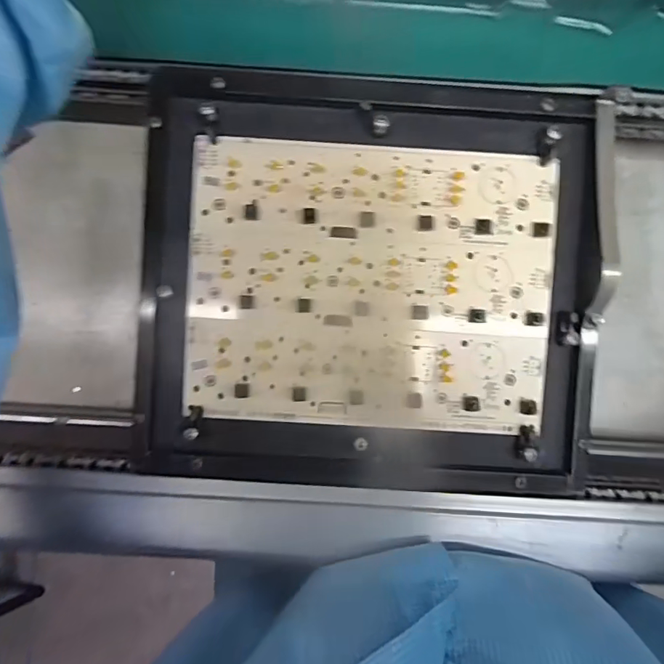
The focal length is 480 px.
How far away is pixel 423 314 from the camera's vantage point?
0.290m

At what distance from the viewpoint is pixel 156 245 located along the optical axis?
0.935ft

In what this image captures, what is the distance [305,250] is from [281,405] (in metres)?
0.094

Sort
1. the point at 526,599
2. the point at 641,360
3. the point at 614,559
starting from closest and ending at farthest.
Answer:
1. the point at 526,599
2. the point at 614,559
3. the point at 641,360

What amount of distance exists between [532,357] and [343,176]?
0.518 ft

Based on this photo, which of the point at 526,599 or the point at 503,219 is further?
the point at 503,219

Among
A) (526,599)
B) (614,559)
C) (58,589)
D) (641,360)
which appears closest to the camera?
(526,599)

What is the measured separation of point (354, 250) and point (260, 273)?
0.058 meters

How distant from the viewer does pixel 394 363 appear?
0.958 feet

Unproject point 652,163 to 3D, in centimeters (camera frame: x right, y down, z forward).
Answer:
(26.5, -13.9, 39.8)

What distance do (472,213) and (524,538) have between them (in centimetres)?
19.6

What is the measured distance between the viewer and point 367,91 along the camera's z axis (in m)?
0.286

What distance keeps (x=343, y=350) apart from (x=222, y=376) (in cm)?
7.4

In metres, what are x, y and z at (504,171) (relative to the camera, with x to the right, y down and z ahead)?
(0.103, -0.096, 0.289)

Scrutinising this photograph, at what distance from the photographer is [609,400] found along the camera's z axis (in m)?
0.399

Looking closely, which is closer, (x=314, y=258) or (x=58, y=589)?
(x=314, y=258)

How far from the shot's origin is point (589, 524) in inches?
11.31

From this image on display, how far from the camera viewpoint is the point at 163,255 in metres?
0.288

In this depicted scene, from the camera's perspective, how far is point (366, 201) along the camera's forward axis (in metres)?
0.289

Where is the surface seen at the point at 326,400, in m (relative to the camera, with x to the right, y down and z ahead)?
(-0.003, 0.042, 0.294)

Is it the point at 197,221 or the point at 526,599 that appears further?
the point at 197,221

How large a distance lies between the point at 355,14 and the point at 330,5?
0.015 meters

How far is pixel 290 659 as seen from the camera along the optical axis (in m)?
0.216
